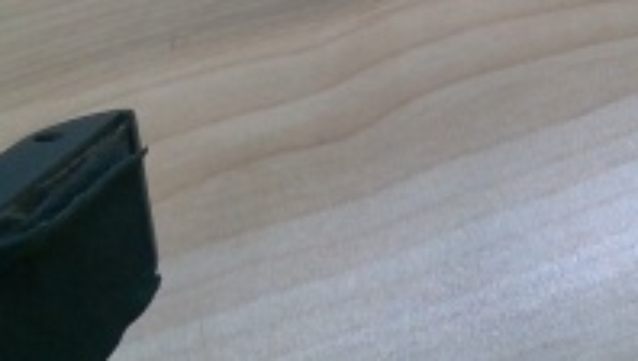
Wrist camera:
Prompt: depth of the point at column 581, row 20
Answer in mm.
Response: 166 millimeters

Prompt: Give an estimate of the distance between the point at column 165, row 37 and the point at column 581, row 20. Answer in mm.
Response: 104 millimeters

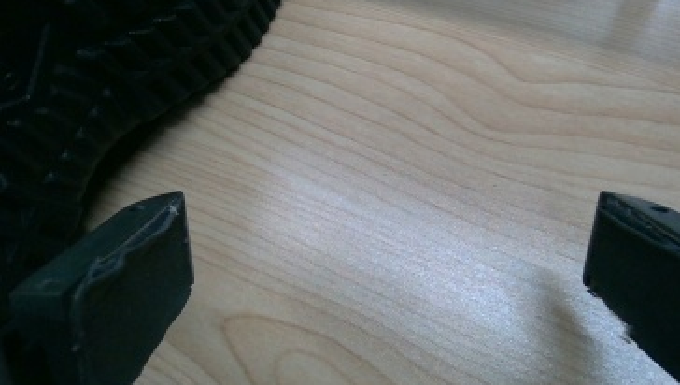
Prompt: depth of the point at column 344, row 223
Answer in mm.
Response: 128 millimeters

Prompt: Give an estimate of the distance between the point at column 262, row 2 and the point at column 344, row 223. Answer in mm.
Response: 108 millimeters

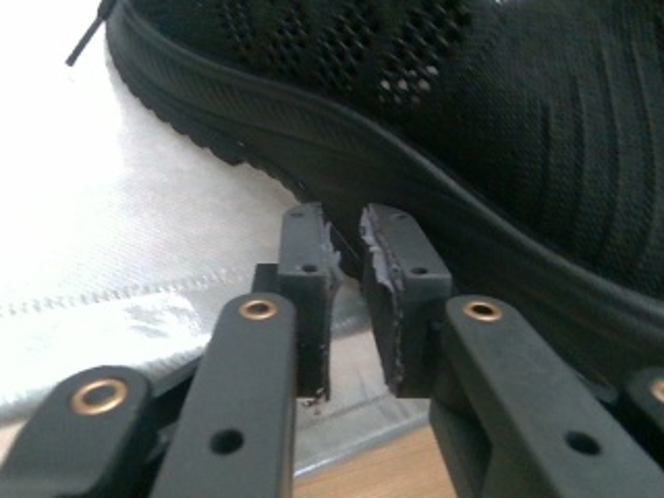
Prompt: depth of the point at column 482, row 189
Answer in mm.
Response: 117 millimeters

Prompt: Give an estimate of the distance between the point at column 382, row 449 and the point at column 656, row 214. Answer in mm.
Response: 253 millimeters

